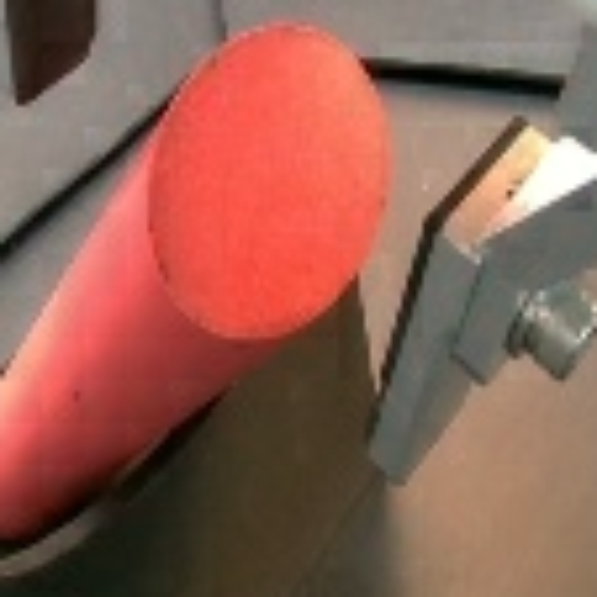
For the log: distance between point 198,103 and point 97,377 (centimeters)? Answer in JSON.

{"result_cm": 4.2}

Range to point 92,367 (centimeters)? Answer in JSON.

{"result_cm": 14.6}

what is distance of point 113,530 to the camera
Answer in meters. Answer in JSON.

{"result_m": 0.165}

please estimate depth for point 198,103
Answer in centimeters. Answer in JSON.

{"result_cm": 13.1}

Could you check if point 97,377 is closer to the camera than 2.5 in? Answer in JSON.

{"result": false}

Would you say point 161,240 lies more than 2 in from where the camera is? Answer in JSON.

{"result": true}

